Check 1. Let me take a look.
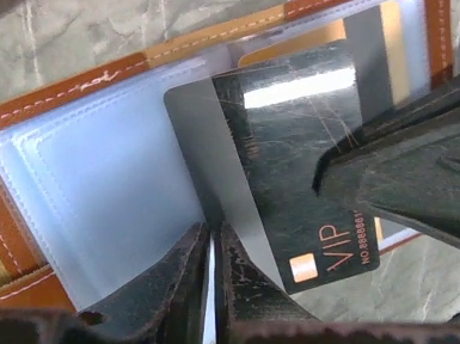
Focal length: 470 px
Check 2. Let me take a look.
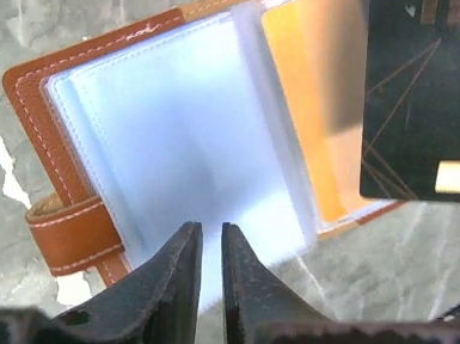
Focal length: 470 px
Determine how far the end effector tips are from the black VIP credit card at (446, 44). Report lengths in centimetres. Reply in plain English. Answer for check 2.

Something like 8.1 cm.

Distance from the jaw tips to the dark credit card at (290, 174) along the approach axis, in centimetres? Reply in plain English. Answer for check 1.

Around 1.4 cm forward.

